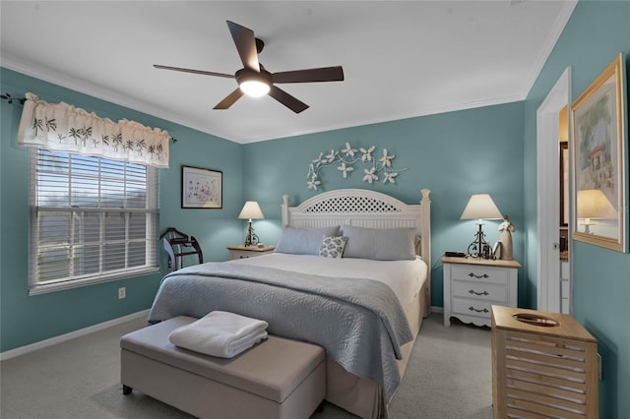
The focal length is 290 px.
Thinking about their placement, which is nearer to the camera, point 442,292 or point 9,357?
point 9,357

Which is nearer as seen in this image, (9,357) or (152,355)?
(152,355)

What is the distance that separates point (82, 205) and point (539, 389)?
3.97m

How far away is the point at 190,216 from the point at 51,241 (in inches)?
62.3

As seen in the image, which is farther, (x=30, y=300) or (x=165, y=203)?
(x=165, y=203)

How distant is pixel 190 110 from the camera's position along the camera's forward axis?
372cm

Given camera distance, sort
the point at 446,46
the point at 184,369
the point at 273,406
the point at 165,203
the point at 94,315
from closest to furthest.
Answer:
1. the point at 273,406
2. the point at 184,369
3. the point at 446,46
4. the point at 94,315
5. the point at 165,203

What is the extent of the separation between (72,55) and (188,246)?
249 cm

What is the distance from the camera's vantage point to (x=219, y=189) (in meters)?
4.64

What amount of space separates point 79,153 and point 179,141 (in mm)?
1285

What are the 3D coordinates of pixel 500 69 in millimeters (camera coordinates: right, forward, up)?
(1715, 2662, 1296)

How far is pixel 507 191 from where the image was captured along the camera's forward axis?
328cm

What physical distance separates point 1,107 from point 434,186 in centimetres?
442

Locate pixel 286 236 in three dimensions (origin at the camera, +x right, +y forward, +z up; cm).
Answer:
(-38, 388, -36)

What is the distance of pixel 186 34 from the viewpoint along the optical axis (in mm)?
2160

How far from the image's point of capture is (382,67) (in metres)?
2.62

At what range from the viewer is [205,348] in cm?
165

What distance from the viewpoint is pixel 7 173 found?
2.50m

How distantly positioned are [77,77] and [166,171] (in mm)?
1340

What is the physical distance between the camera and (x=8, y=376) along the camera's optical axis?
2201mm

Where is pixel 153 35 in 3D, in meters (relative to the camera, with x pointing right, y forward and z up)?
(-1.22, 2.17, 1.31)

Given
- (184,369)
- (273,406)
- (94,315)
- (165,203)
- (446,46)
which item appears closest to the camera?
(273,406)

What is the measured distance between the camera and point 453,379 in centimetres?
215
